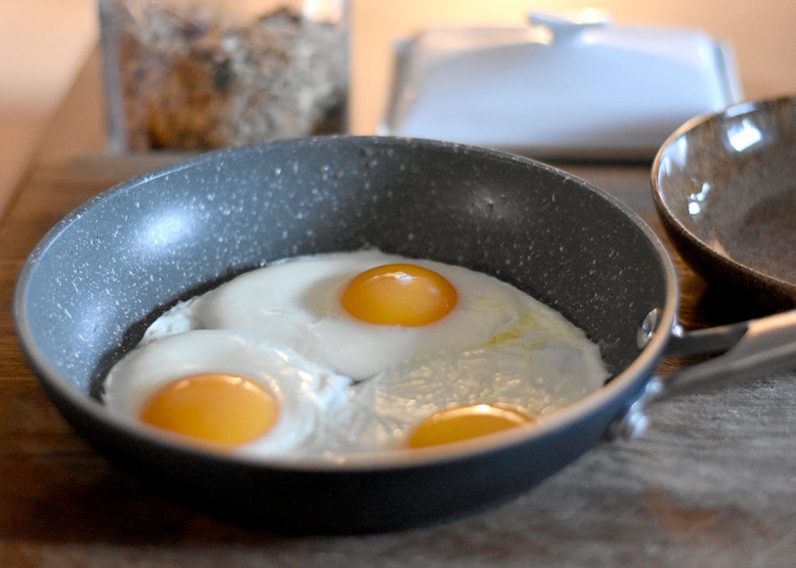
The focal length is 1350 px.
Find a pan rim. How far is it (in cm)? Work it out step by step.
Position in the image: (366, 460)
Edges: (22, 341), (662, 350)
Size in pixels = √((662 - 22)² + (350 - 341)²) = 640 px
True size ≈ 17.6 cm
Distance = focal length × true size / size in pixels = 1350 × 17.6 / 640 = 37.1 cm
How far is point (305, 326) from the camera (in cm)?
47.1
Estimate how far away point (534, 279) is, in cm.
49.4
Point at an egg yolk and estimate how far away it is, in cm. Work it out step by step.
Position in the image: (212, 410)
Edges: (144, 407), (277, 411)
Size in pixels = √((277 - 144)² + (411 - 407)²) = 133 px
True size ≈ 4.2 cm
Distance = focal length × true size / size in pixels = 1350 × 4.2 / 133 = 42.6 cm
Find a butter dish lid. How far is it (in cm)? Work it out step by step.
Position in the image: (560, 88)
Edges: (392, 91), (735, 81)
Size in pixels = √((735 - 392)² + (91 - 81)²) = 343 px
True size ≈ 16.8 cm
Distance = focal length × true size / size in pixels = 1350 × 16.8 / 343 = 66.1 cm
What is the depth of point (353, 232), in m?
0.52
